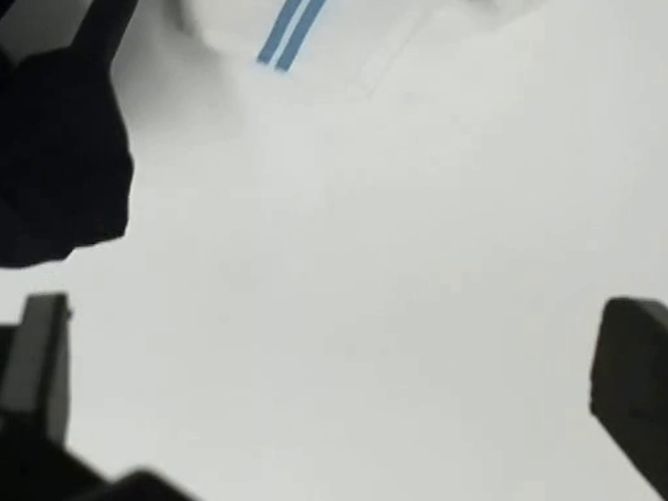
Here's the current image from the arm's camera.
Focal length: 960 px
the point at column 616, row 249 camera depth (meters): 0.779
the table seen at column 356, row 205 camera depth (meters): 0.749
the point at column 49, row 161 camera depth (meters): 0.446
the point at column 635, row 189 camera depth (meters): 0.758
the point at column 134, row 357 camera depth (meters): 0.795
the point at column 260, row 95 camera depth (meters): 0.705
